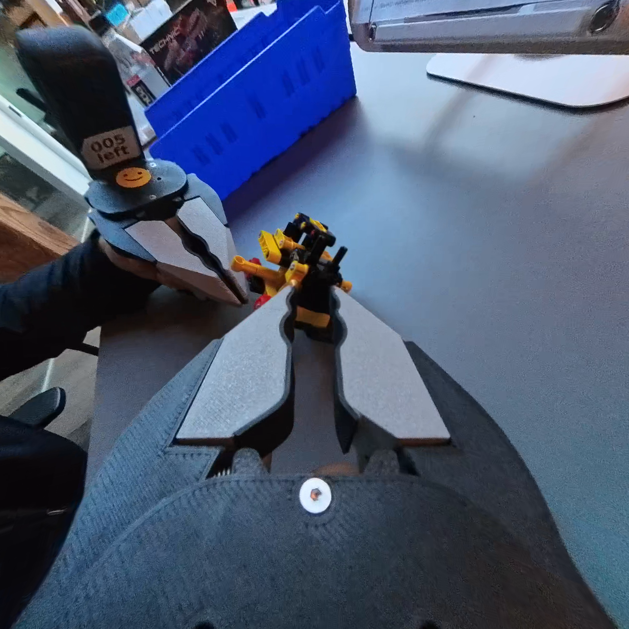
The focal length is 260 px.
Between pixel (233, 218) and the table at pixel (476, 238), the one closer to the camera is the table at pixel (476, 238).
Between pixel (383, 503) and pixel (109, 389), the one closer to the camera is pixel (383, 503).
Between pixel (224, 155) and pixel (404, 596), the one closer to the camera is pixel (404, 596).
Between pixel (166, 243) and pixel (480, 327), the one closer to the camera is pixel (480, 327).
Straight-line distance, the table at pixel (476, 238) to pixel (109, 389): 15.2 in.
